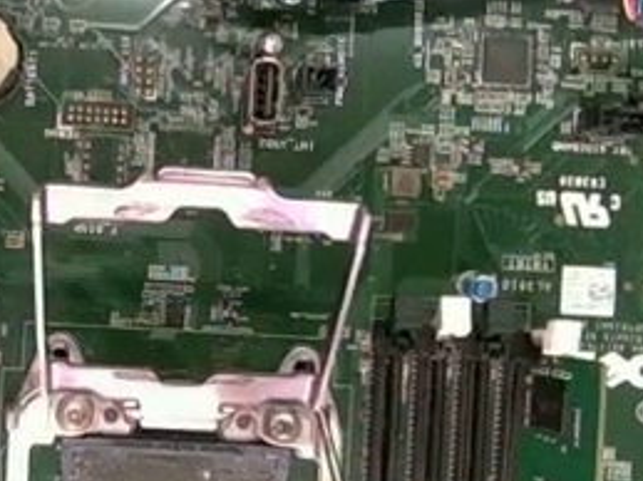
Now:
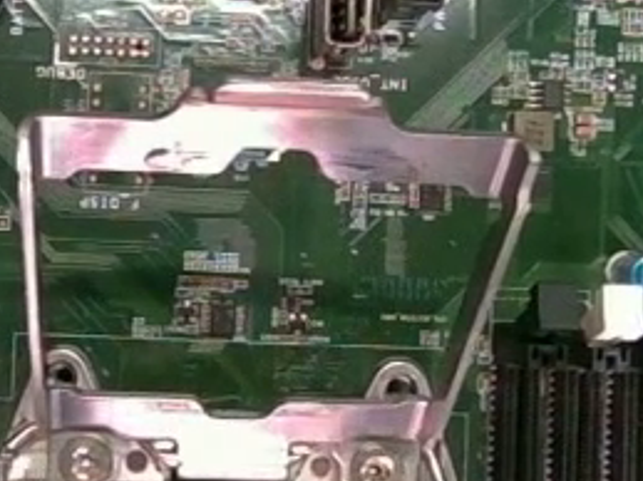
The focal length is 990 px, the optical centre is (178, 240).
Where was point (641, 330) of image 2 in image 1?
[468, 330]
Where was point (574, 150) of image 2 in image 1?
[436, 195]
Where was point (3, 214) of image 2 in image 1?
[18, 236]
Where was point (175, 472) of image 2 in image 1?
[138, 423]
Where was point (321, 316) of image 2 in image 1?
[247, 313]
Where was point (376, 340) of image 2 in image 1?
[286, 332]
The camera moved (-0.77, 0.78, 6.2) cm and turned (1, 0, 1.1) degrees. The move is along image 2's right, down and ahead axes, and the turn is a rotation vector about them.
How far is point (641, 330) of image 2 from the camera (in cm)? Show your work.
Same point in image 1: (468, 330)
Lens distortion: small
Without the rotation = (468, 330) rotated by (-1, 0, -1.1) degrees = (470, 342)
Disparity in x = 470 − 641 = -171 px
Pixels from centre = 470 − 178 = 292 px
Depth = (focal length × move right − pixels from centre × move ahead) / disparity = (990 × (-0.77) − 292 × 6.2) / (-171) = (-762.3 − 1810.4) / (-171) = -2572.7 / (-171) = 15.0 cm
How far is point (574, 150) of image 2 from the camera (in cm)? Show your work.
Same point in image 1: (436, 195)
Lens distortion: small
Without the rotation = (436, 195) rotated by (-1, 0, -1.1) degrees = (435, 207)
Disparity in x = 435 − 574 = -139 px
Pixels from centre = 435 − 178 = 257 px
Depth = (focal length × move right − pixels from centre × move ahead) / disparity = (990 × (-0.77) − 257 × 6.2) / (-139) = (-762.3 − 1593.4) / (-139) = -2355.7 / (-139) = 16.9 cm
